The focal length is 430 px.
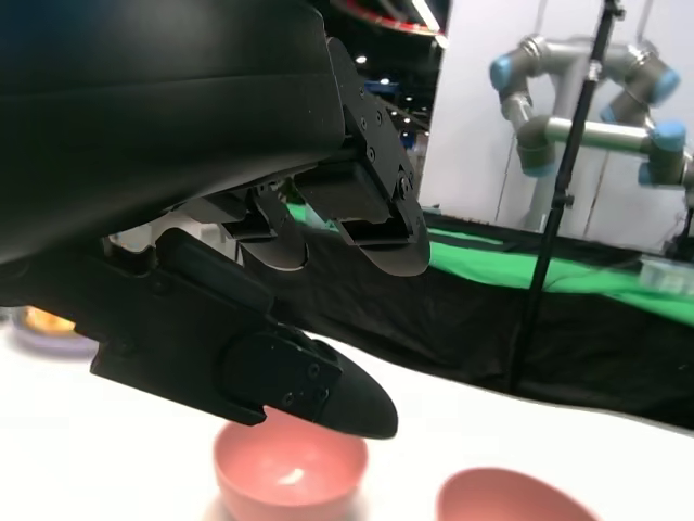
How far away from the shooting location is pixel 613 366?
81.7 centimetres

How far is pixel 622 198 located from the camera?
145.4 centimetres

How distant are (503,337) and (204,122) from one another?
3.097 feet

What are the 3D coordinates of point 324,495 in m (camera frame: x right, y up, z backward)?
(-0.023, -0.191, -0.348)

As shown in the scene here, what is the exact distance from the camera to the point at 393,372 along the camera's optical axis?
0.59 meters

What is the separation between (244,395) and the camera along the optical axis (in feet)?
0.33

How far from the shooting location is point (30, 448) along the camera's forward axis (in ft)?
1.19

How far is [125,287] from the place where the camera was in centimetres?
8.3

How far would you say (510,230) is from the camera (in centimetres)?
126.1

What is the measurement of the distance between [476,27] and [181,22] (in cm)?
209.2

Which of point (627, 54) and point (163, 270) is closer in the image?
point (163, 270)

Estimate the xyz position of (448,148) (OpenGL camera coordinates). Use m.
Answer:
(0.441, 0.521, -1.991)

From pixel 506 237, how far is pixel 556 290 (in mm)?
436

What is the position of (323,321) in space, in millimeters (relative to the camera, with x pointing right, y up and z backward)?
(-73, -151, -1063)

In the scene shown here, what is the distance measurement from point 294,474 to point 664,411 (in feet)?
2.54

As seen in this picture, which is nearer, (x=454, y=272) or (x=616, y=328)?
(x=616, y=328)

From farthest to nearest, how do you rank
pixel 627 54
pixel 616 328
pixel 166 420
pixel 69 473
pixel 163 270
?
pixel 627 54
pixel 616 328
pixel 166 420
pixel 69 473
pixel 163 270

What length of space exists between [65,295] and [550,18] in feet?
6.64

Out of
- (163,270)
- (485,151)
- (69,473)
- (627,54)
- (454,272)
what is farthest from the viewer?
(485,151)

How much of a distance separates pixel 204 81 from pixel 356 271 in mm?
958

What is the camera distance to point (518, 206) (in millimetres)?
1823

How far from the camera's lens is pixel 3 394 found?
435 millimetres
